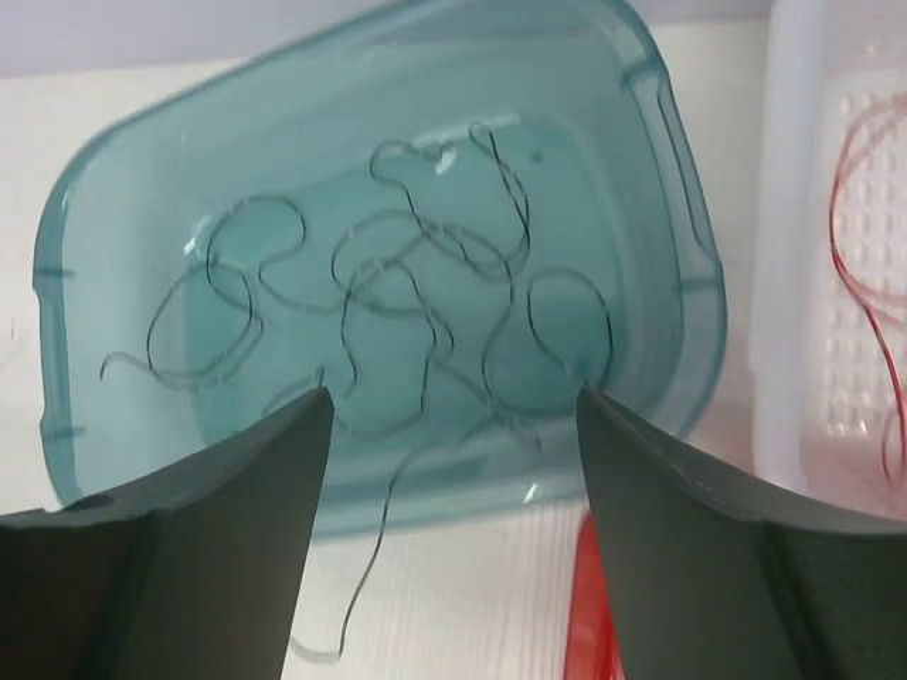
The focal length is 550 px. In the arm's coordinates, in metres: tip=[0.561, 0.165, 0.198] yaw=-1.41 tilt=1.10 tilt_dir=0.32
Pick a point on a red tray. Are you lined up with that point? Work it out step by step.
Red tray: at (593, 659)
Where the gripper would land if lowered vertically: (546, 435)
Offset right in the picture ≈ 0.026 m
Offset up in the picture ≈ -0.094 m
Picture right, in the arm's axes = (cos(yaw), sin(yaw)) = (cos(-1.41), sin(-1.41)) = (0.160, -0.987)
Picture up, in the arm's axes = (-sin(yaw), cos(yaw)) = (0.987, 0.160)
Move = offset right × picture right + offset up × picture up = 0.026 × (0.160, -0.987) + (-0.094) × (0.987, 0.160) = (-0.089, -0.041) m
Goal = tip + move = (0.561, 0.165) + (-0.089, -0.041) = (0.472, 0.124) m
Length of the move = √((-0.089)² + (-0.041)²) = 0.098 m
Lined up (within 0.02 m)? 0.098 ≥ 0.02, so no
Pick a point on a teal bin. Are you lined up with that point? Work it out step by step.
Teal bin: at (430, 213)
Where the gripper would land if lowered vertically: (546, 435)
Offset right in the picture ≈ -0.067 m
Offset up in the picture ≈ 0.141 m
Picture right, in the arm's axes = (cos(yaw), sin(yaw)) = (cos(-1.41), sin(-1.41)) = (0.160, -0.987)
Picture up, in the arm's axes = (-sin(yaw), cos(yaw)) = (0.987, 0.160)
Move = offset right × picture right + offset up × picture up = -0.067 × (0.160, -0.987) + 0.141 × (0.987, 0.160) = (0.128, 0.089) m
Goal = tip + move = (0.561, 0.165) + (0.128, 0.089) = (0.689, 0.254) m
Length of the move = √(0.128² + 0.089²) = 0.156 m
Lined up (within 0.02 m)? 0.156 ≥ 0.02, so no
